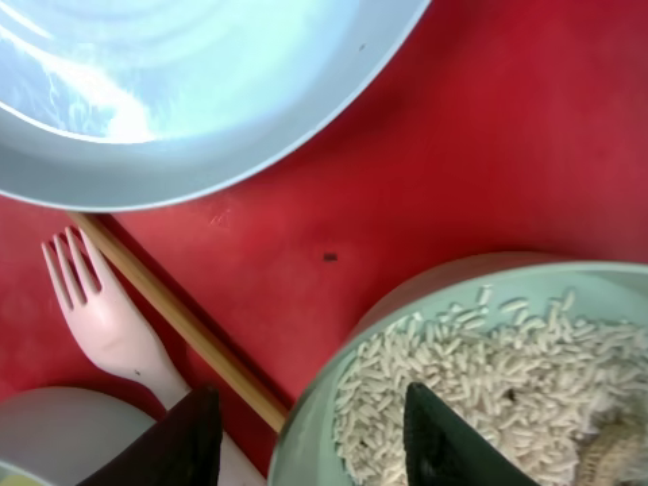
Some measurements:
Q: Is distance camera to the surface at column 380, row 161 smaller than 8 inches? True or false?
A: True.
Q: From the viewpoint of this shot, is the surface at column 26, row 386 under 8 inches away? True or false?
A: True.
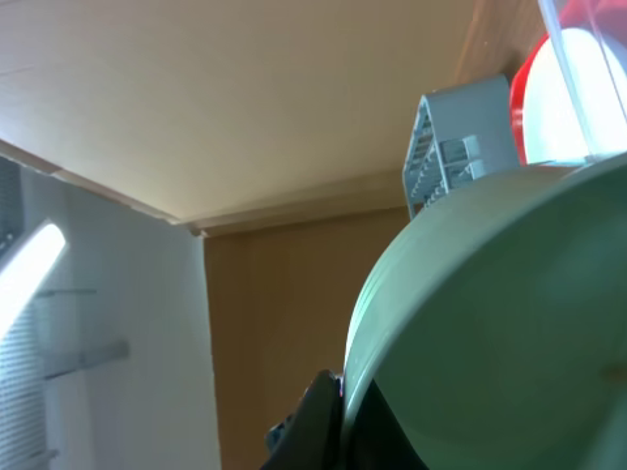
Q: Is distance camera to the surface at column 234, row 205 smaller than 70 inches? True or false?
A: True.
Q: From the viewpoint of this shot, is the surface at column 127, row 233 under 250 inches away? True or false?
A: True.
